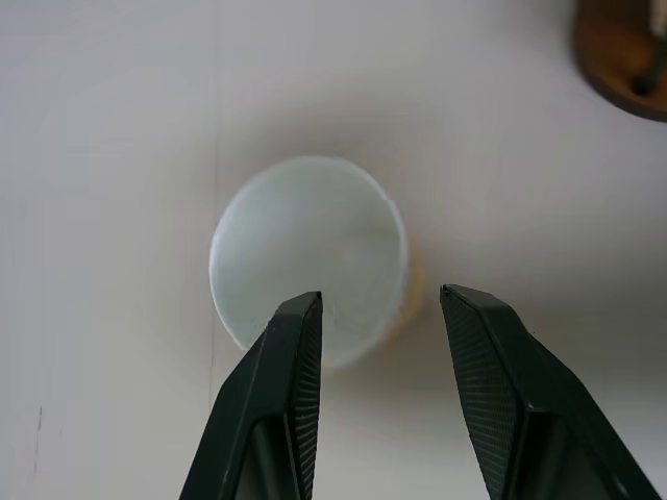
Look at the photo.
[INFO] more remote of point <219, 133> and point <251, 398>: point <219, 133>
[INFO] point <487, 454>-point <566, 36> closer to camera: point <487, 454>
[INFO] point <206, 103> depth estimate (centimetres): 28.1
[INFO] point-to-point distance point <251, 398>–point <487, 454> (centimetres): 4.4
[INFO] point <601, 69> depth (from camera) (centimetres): 18.6
